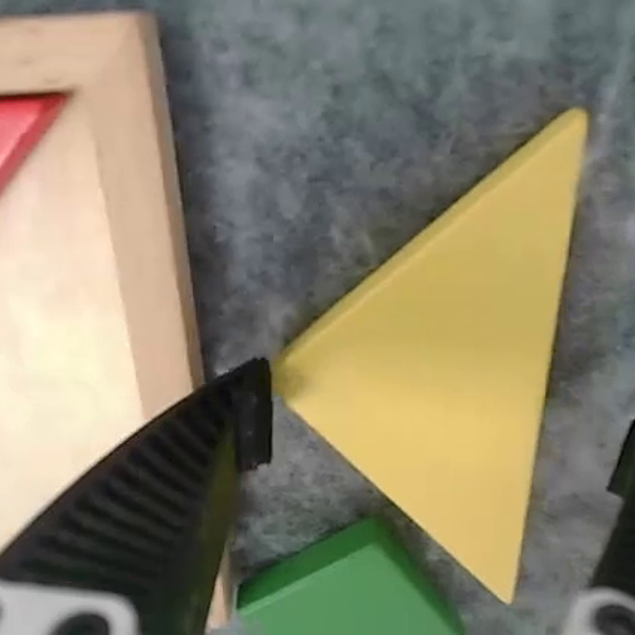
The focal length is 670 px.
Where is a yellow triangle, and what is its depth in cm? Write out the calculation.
Location: (456, 353)
Opposite edges: (317, 320), (551, 357)
Span in the image = √((551 - 317)² + (357 - 320)²) = 237 px
Physical span ≈ 4.0 cm
Depth = focal length · physical span / span in the image = 670 · 4.0 / 237 = 11.3 cm
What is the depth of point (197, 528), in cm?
8.7
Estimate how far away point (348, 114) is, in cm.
10.8
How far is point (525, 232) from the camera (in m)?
0.11
